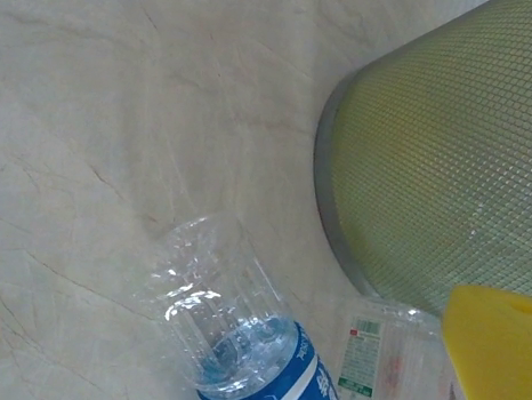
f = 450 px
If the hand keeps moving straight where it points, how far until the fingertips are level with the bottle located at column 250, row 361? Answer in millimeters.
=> The bottle located at column 250, row 361: 76 mm.
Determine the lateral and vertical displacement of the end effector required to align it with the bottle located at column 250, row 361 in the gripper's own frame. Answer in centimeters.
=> You'd move 1.6 cm right and 11.4 cm down.
